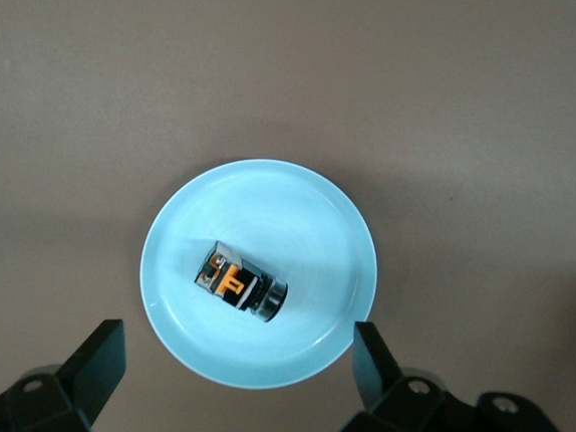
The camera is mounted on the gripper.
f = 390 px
Please estimate how far the plate located at (290, 211) lies ahead of the gripper tips along its pointing axis. Use millimeters. Return JSON.
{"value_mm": 154}
Is the plate located at (290, 211) on the gripper's right or left side? Return JSON.
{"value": "right"}
In the camera on the hand, the plate located at (290, 211) is how much up or down from the gripper center line, in millimeters? Return JSON. Positive means down.
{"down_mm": -36}
the depth at the switch located at (240, 282), in millimeters? Return JSON.
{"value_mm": 287}
